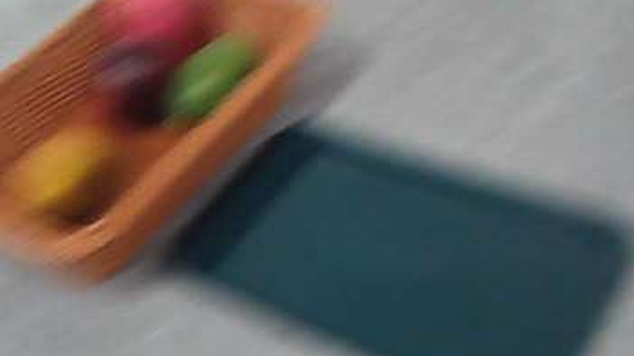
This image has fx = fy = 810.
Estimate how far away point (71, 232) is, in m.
0.557
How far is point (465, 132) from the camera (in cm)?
59.6
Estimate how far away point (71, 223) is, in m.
0.554
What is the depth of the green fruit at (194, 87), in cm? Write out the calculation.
True size ≈ 7.7 cm
Edges: (168, 114), (242, 40)
Apparent size = sqrt((242 - 168)^2 + (114 - 40)^2) = 105 px
Distance from the camera = focal length * true size / apparent size = 810 * 7.7 / 105 = 59.4 cm
